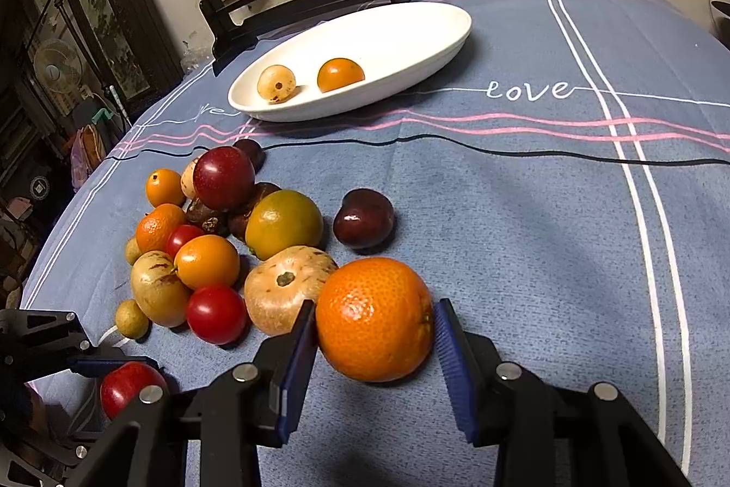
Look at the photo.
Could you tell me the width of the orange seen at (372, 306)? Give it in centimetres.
Measured across, the orange seen at (372, 306) comes to 4.0 cm.
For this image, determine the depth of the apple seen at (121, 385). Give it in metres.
The camera sees the apple seen at (121, 385) at a depth of 0.115 m.
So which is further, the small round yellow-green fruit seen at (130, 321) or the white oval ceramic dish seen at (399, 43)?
For the small round yellow-green fruit seen at (130, 321) versus the white oval ceramic dish seen at (399, 43), the deeper object is the white oval ceramic dish.
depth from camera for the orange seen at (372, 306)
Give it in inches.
The orange seen at (372, 306) sits 4.0 in from the camera.
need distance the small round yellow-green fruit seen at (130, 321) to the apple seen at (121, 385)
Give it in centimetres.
The actual distance between the small round yellow-green fruit seen at (130, 321) and the apple seen at (121, 385) is close to 6.3 cm.
